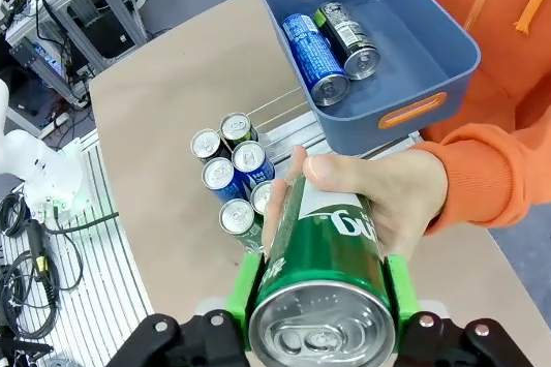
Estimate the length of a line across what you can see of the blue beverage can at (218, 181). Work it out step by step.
Real size ≈ 5.4 cm
Edge pixels: (205, 186), (239, 175)
Size in the image = sqrt((239 - 205)^2 + (186 - 175)^2) = 36 px
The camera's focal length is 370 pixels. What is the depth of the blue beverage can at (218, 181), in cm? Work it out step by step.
Depth = focal length * real size / size in the image = 370 * 5.4 / 36 = 55.5 cm
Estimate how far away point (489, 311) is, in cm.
55.7
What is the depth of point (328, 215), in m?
0.146
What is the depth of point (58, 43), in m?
1.727
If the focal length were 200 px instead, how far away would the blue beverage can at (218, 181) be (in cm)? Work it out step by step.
Depth = focal length * real size / size in the image = 200 * 5.4 / 36 = 30.0 cm
